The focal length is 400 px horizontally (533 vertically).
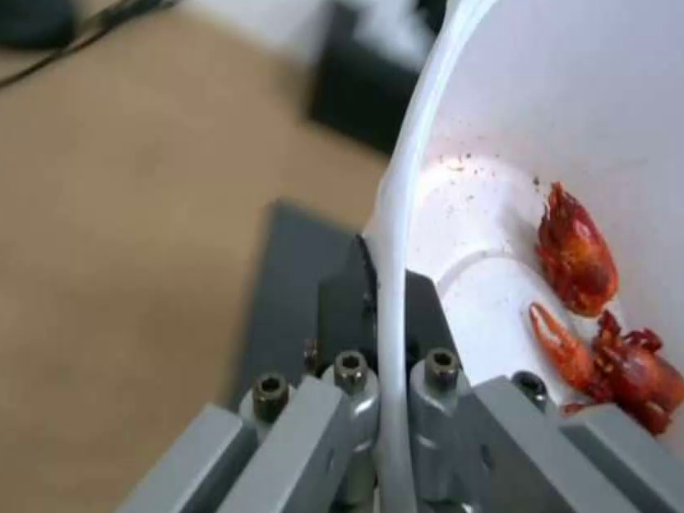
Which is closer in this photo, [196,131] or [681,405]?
[681,405]

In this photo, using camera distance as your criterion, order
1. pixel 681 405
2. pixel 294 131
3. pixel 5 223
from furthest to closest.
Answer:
pixel 294 131 > pixel 5 223 > pixel 681 405

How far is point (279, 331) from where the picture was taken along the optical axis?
1.133ft

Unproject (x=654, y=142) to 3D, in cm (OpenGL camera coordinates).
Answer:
(16.8, 4.6, -21.9)

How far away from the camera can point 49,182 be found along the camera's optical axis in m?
0.34

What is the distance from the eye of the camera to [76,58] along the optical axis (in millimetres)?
426

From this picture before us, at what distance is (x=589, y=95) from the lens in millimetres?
219

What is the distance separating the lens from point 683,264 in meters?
0.22

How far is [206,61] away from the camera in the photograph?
511mm

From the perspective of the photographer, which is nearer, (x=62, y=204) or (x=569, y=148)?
(x=569, y=148)

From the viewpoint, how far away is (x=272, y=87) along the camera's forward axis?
534 millimetres

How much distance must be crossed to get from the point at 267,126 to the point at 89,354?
0.28 meters

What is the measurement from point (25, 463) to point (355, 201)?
35.0 centimetres

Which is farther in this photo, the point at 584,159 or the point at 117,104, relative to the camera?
the point at 117,104

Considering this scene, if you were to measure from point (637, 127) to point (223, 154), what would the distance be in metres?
0.36

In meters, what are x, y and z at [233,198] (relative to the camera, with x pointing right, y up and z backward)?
(-0.111, 0.045, -0.408)

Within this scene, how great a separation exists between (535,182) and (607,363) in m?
0.09

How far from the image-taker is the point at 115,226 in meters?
0.34

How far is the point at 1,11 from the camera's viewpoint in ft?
1.28

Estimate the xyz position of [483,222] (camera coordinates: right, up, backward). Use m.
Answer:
(0.079, 0.014, -0.227)

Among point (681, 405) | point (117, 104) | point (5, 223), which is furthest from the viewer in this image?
point (117, 104)

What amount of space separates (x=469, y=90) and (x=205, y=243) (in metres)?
0.26

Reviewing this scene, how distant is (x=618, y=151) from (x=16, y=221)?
42.4 cm
